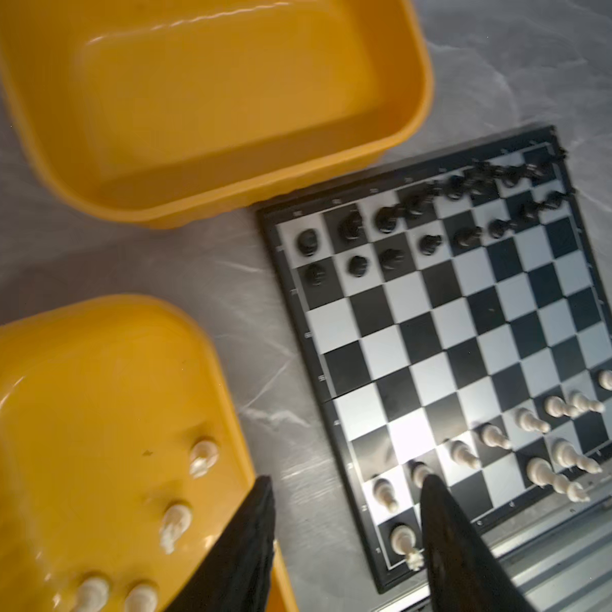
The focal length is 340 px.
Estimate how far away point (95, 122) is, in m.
0.244
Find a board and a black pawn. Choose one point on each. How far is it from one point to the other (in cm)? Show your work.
Board: pixel (444, 342), depth ≈ 28.0 cm
Black pawn: pixel (356, 264), depth ≈ 25.8 cm
Difference across the image ≈ 9.3 cm
Depth difference = 28.0 - 25.8 = 2.2 cm
Total distance = sqrt(difference across the image^2 + depth difference^2) = sqrt(9.3^2 + 2.2^2) = 9.6 cm
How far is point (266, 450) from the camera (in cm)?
25.9
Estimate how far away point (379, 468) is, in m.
0.262
